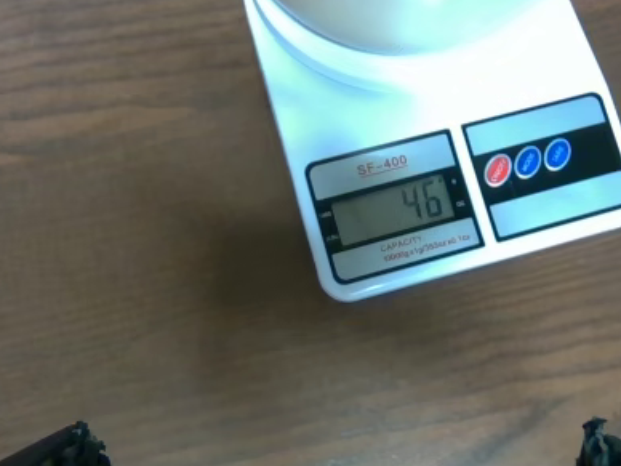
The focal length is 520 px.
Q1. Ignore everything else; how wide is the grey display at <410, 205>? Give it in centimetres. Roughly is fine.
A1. In reality, the grey display at <410, 205> is 2 centimetres wide.

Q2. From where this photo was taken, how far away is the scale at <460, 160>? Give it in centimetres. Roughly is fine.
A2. Measured from the camera, the scale at <460, 160> is 23 centimetres away.

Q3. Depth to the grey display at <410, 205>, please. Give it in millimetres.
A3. Measured from the camera, the grey display at <410, 205> is 227 millimetres away.

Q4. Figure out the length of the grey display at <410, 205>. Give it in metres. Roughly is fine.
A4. The maximum extent of the grey display at <410, 205> is roughly 0.05 metres.

